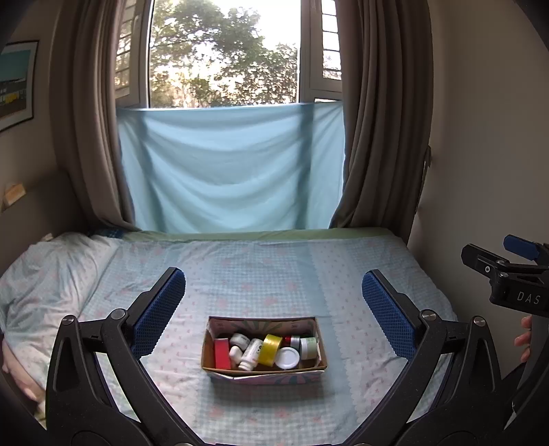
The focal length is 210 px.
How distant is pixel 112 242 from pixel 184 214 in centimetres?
48.6

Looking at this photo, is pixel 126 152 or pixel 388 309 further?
pixel 126 152

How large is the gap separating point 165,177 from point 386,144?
118.8cm

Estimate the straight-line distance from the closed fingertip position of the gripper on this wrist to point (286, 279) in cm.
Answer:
70.4

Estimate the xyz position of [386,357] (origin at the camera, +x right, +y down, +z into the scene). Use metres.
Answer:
(0.350, 0.458, 0.479)

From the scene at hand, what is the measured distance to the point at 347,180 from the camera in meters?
1.006

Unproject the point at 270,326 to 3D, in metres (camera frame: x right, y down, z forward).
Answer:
(-0.013, 0.337, 0.557)

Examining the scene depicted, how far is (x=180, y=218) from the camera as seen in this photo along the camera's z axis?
122.4 centimetres

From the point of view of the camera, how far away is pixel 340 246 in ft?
3.126

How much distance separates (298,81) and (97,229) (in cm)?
139.3

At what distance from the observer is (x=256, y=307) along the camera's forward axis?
2.234ft

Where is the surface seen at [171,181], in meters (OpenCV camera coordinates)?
(-0.600, -0.173, 1.112)

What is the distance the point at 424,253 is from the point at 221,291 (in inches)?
41.62

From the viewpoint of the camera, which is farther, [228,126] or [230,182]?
[230,182]

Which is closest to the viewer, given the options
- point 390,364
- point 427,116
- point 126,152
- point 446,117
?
point 390,364

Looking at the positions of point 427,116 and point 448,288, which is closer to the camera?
point 448,288

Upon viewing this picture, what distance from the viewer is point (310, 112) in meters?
1.009

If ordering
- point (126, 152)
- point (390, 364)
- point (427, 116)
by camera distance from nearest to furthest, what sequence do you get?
point (390, 364) < point (427, 116) < point (126, 152)

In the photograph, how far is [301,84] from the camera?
952mm

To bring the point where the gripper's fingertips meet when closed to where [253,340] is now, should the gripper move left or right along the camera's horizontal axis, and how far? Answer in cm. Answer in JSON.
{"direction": "left", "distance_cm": 6.5}

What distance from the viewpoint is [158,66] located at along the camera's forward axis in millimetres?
842

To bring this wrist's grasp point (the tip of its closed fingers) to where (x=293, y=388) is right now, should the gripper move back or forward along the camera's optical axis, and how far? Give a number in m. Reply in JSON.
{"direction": "forward", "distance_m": 0.296}

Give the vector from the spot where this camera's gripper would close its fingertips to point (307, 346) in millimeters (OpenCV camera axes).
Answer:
(89, 337, 364)

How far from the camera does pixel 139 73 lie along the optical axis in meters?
0.818

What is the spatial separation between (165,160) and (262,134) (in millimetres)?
559

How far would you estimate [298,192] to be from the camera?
1214mm

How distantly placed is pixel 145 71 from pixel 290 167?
3.342ft
